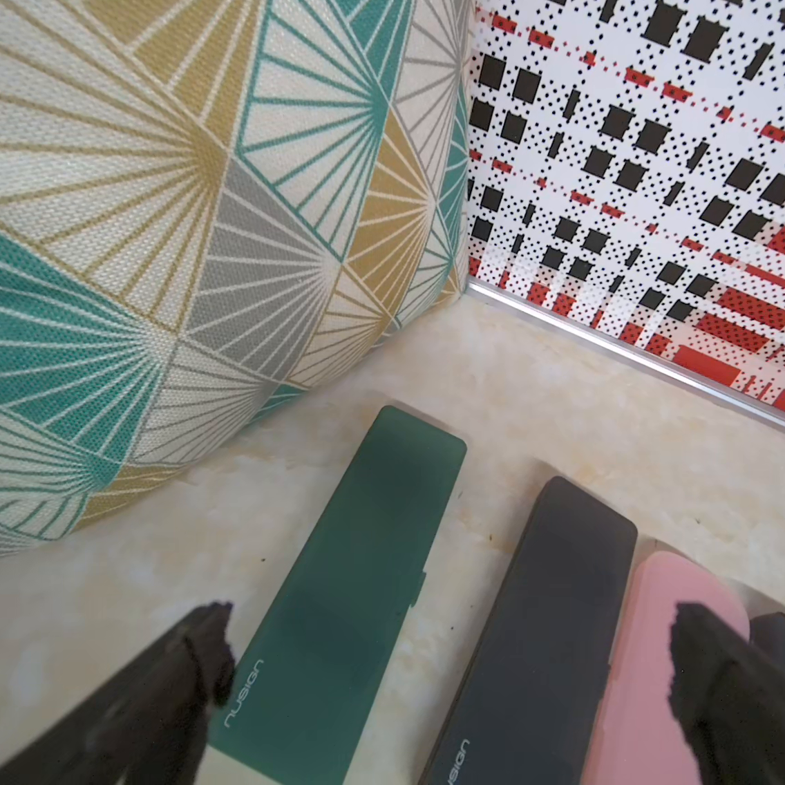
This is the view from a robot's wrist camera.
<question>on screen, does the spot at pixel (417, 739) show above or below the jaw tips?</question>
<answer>below</answer>
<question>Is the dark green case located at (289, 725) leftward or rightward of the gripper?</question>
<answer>left</answer>
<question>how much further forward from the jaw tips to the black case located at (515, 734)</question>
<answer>2.7 inches</answer>
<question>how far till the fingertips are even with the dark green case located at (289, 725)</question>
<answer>2.4 inches</answer>
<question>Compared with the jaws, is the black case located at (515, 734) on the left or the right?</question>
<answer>right</answer>
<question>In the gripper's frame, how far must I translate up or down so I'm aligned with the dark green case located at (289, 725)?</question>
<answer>down: 6.0 inches</answer>
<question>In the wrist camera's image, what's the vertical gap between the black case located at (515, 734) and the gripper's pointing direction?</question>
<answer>down: 6.9 inches</answer>
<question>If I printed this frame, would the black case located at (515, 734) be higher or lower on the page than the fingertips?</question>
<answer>lower</answer>
